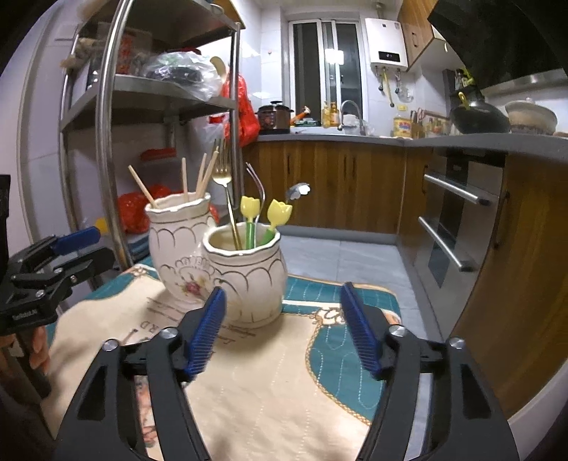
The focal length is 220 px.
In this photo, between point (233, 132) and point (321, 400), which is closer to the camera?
point (321, 400)

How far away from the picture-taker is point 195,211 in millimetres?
215

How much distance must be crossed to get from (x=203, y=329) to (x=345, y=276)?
1.209 metres

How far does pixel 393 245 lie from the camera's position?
1519 millimetres

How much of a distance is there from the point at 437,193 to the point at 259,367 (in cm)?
96.5

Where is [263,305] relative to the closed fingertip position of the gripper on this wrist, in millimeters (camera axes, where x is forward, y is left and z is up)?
(80, 21, -34)

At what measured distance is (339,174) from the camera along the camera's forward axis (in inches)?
56.95

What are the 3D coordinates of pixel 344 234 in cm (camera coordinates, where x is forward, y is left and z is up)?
(159.7, -45.0, -0.4)

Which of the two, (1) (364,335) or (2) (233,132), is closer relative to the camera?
(1) (364,335)

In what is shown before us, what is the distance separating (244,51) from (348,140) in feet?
3.862

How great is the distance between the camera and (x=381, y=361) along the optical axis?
60 millimetres

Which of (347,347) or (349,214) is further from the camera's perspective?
(349,214)

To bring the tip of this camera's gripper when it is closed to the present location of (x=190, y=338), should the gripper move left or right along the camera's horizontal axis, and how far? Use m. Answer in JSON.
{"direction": "left", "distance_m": 0.037}

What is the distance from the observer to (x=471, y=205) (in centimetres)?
49.5

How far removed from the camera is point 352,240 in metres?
1.594

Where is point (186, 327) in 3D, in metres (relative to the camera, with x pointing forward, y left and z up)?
(0.077, 0.040, -0.038)

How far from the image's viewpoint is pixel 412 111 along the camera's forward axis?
54.55 inches

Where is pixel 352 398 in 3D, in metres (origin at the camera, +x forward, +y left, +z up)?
(0.138, -0.056, -0.137)

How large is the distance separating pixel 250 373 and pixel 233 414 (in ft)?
0.150

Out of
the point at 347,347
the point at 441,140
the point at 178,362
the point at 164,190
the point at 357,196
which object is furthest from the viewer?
the point at 357,196

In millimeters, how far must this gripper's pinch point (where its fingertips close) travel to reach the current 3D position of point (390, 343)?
73

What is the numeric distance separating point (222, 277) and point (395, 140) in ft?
4.783

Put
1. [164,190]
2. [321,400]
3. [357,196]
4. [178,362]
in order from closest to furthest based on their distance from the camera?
1. [178,362]
2. [321,400]
3. [164,190]
4. [357,196]

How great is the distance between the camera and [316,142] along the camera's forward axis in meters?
1.407

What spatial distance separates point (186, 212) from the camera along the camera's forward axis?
208 mm

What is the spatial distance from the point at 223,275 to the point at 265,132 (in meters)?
1.583

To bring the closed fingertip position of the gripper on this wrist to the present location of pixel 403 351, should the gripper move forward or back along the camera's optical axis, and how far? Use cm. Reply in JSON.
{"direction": "back", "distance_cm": 7.1}
